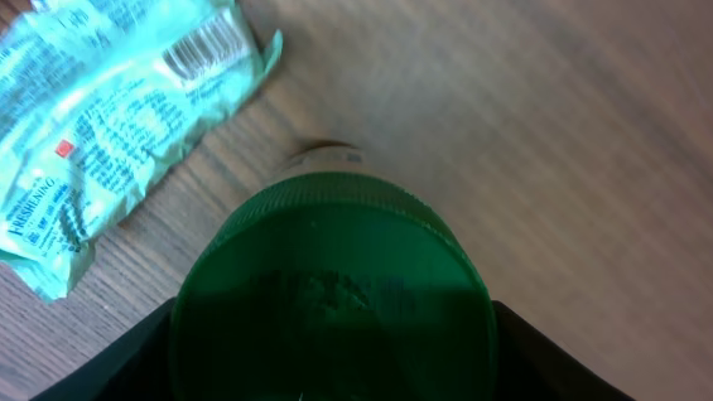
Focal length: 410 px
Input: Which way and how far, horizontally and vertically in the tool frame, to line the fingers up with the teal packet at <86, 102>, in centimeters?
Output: left: 8.3, up: 3.8
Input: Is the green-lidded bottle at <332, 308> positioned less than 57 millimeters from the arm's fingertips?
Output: Yes.
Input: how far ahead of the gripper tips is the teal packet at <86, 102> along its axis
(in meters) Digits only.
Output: 0.054
